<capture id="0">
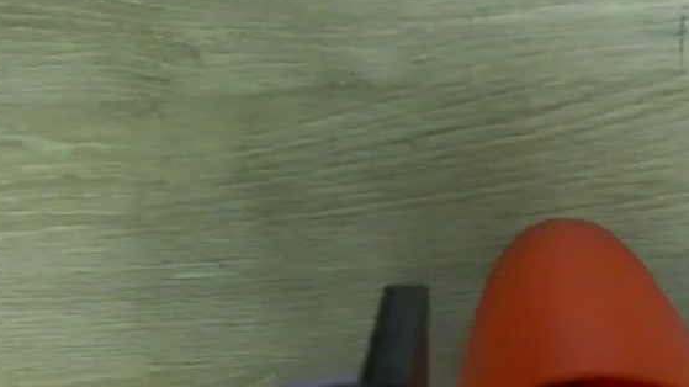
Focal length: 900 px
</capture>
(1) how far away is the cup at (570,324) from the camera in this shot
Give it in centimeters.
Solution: roughly 22.2 centimeters
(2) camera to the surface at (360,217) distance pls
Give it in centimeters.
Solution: roughly 32.6 centimeters
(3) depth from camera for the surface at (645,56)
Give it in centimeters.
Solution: roughly 29.1 centimeters
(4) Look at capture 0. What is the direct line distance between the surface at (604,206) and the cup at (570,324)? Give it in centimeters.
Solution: roughly 9.9 centimeters
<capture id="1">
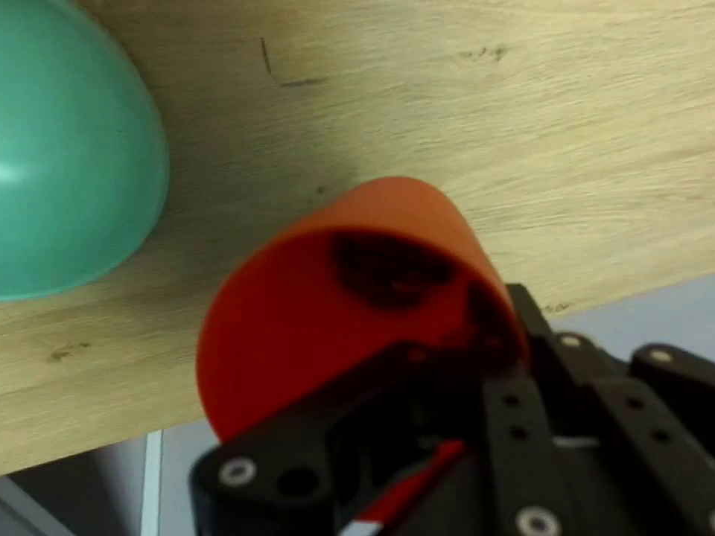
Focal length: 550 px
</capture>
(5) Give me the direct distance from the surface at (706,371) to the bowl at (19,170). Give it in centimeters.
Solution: roughly 30.0 centimeters
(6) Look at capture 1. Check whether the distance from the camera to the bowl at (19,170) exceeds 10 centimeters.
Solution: yes
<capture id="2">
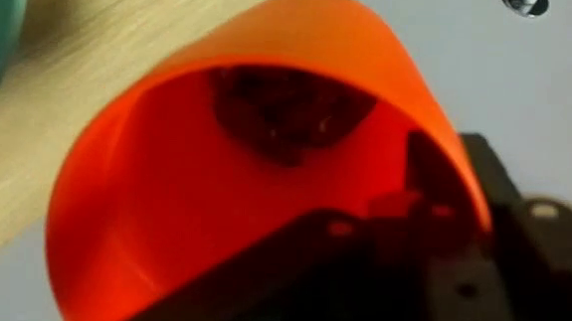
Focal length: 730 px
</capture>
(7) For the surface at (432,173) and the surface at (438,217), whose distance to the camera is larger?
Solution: the surface at (432,173)
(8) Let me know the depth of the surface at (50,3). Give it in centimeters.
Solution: roughly 29.2 centimeters
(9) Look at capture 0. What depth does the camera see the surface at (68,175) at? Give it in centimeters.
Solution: roughly 33.9 centimeters
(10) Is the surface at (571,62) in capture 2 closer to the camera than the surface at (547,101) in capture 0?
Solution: no
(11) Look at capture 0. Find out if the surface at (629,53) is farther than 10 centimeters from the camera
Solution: yes
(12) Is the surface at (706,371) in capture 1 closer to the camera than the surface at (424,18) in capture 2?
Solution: yes
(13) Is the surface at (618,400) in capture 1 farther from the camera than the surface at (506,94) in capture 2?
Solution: no
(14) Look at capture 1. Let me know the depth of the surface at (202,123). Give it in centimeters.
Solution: roughly 29.8 centimeters
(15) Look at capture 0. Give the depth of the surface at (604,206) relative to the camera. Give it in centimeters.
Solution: roughly 31.0 centimeters
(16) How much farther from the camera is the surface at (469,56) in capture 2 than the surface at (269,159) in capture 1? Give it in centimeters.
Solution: 47.2 centimeters
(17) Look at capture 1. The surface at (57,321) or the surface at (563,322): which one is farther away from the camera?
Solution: the surface at (563,322)
